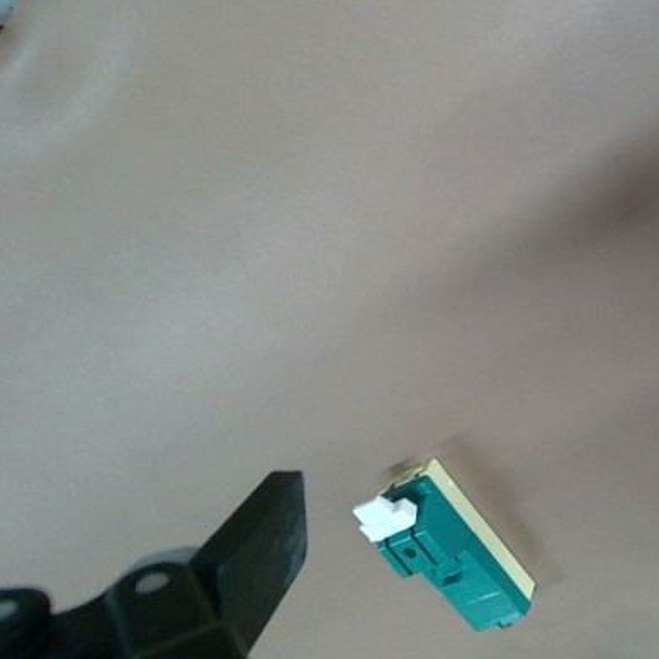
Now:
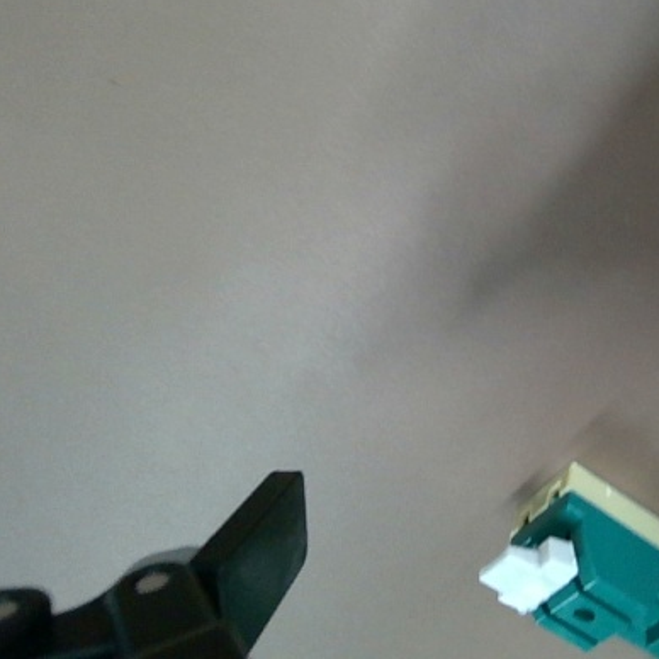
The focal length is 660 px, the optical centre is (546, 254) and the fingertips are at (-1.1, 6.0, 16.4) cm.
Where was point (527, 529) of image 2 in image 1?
[391, 491]
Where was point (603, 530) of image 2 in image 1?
[439, 505]
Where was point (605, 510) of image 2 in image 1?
[444, 493]
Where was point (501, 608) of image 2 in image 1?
[359, 536]
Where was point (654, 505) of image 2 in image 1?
[475, 500]
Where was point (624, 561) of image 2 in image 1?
[445, 527]
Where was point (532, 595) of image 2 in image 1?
[382, 531]
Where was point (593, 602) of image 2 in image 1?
[418, 545]
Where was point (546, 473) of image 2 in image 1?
[413, 460]
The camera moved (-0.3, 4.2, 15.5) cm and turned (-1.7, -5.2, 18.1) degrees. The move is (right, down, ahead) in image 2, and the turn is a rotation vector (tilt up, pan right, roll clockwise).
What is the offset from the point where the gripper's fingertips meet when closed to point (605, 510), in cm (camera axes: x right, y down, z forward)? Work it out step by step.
Match in image 1: (444, 493)
Lens distortion: small, but the point shifts too little to triangulate reliably
Depth: about 27.3 cm
Right of the camera = (x - centre x) * depth / focal length = (605 - 546) * 27.3 / 660 = 2.4 cm
Down from the camera = (y - centre y) * depth / focal length = (510 - 254) * 27.3 / 660 = 10.6 cm
Offset = (right, down, depth) - fingertips = (2.4, 10.6, 27.3) - (-1.1, 6.0, 16.4) = (3.5, 4.6, 10.9) cm
Between the fingers? no
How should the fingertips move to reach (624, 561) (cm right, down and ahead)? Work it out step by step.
Match in image 1: (445, 527)
Lens distortion: small
Corrected for the turn = (445, 527) rotated by (1.7, 5.2, -18.1) degrees = (590, 512)
Disparity in y = 512 - 561 = -49 px
Pixels from centre = 512 - 254 = 258 px
Depth = (focal length * move down - pixels from centre * move ahead) / disparity = (660 * 4.2 - 258 * 15.5) / (-49) = (2772 - 3999) / (-49) = -1227 / (-49) = 25.0 cm
Right of the camera = (x - centre x) * depth / focal length = (624 - 546) * 25.0 / 660 = 3.0 cm
Down from the camera = (y - centre y) * depth / focal length = (561 - 254) * 25.0 / 660 = 11.6 cm
Offset = (right, down, depth) - fingertips = (3.0, 11.6, 25.0) - (-1.1, 6.0, 16.4) = (4.1, 5.6, 8.6) cm
Between the fingers? no
